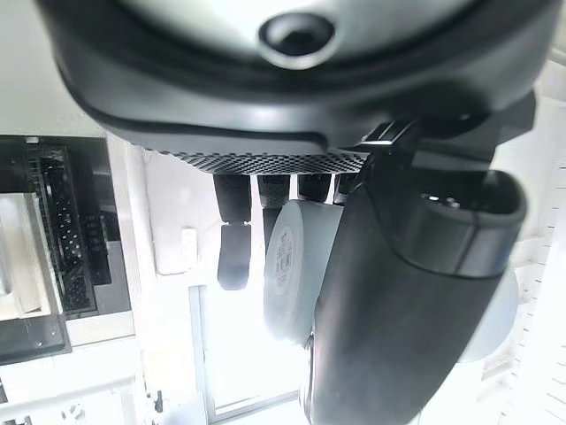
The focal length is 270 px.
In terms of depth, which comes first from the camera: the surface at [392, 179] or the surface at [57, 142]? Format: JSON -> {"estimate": "surface at [392, 179]"}
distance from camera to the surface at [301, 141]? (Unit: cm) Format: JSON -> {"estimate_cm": 6.2}
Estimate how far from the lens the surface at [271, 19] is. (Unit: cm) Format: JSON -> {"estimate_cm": 4.1}
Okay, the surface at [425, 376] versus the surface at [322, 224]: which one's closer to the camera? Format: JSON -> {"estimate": "surface at [425, 376]"}
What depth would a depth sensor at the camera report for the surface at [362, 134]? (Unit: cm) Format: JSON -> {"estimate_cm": 6.2}
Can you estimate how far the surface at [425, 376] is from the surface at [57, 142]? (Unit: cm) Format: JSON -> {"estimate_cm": 104.0}
